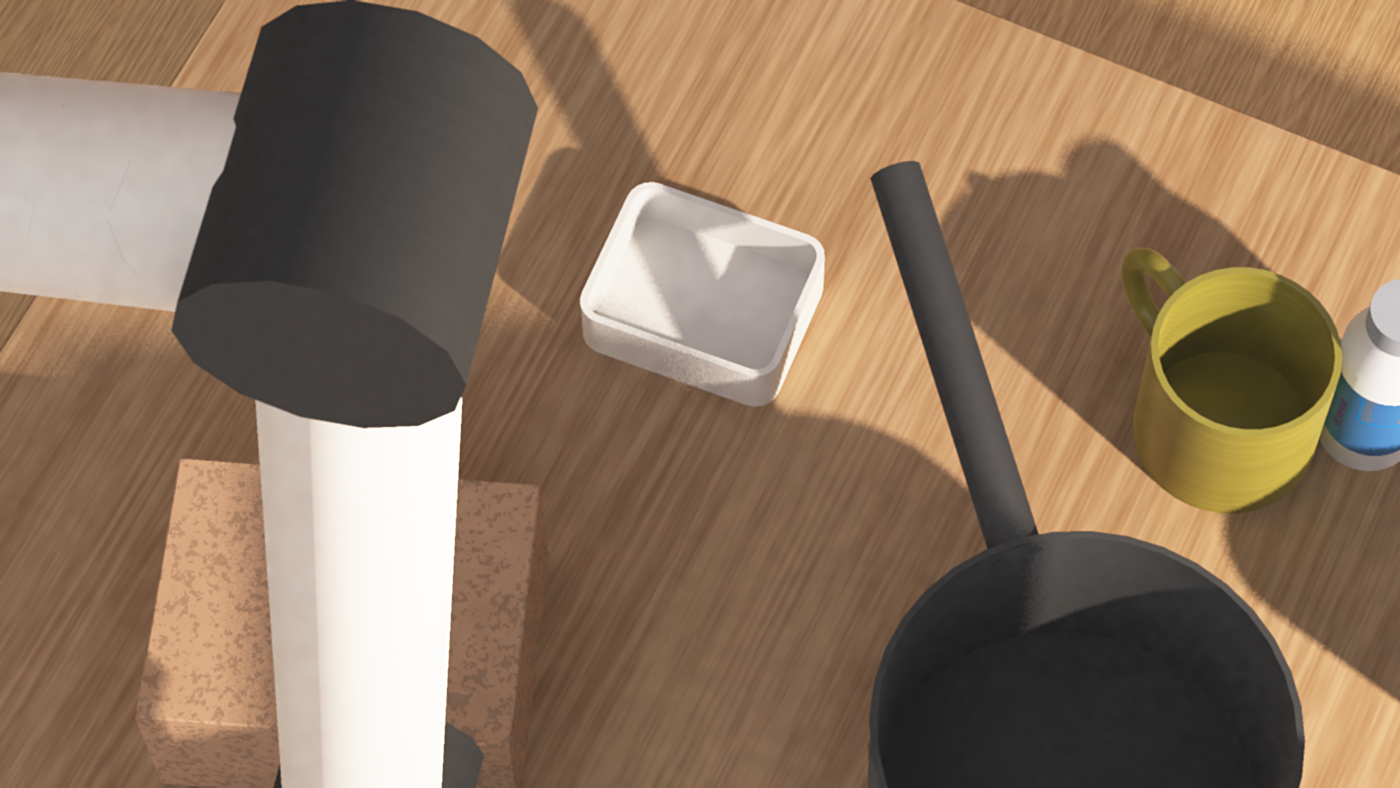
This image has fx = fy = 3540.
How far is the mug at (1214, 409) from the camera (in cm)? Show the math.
True size ~ 10.6 cm
Edges: (1196, 507), (1240, 268)
Size in the image = sqrt((1240 - 1196)**2 + (507 - 268)**2) = 243 px
Distance from the camera = focal length * true size / size in the image = 3540 * 10.6 / 243 = 154.4 cm
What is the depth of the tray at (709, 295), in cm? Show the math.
True size ~ 9.7 cm
Edges: (599, 256), (805, 330)
Size in the image = sqrt((805 - 599)**2 + (330 - 256)**2) = 219 px
Distance from the camera = focal length * true size / size in the image = 3540 * 9.7 / 219 = 156.8 cm
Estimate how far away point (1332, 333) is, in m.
1.48
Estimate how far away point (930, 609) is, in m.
1.42
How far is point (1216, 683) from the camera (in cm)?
147.1
